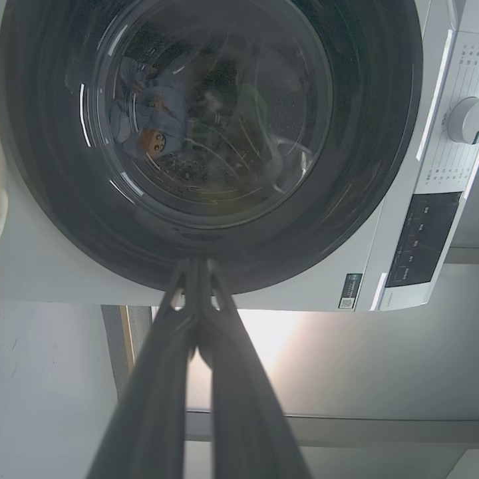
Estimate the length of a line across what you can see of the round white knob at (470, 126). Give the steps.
Real size ≈ 6.2 cm
Edge pixels: (468, 143), (475, 97)
Apparent size = √((475 - 468)² + (143 - 97)²) = 47 px
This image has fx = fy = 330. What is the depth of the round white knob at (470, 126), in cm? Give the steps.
Distance = focal length · real size / apparent size = 330 · 6.2 / 47 = 43.5 cm
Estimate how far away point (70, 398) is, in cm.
117.5
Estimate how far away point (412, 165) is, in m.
0.444
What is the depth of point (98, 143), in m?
0.447
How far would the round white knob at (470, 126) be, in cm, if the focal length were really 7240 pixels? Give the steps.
Distance = focal length · real size / apparent size = 7240 · 6.2 / 47 = 955.1 cm
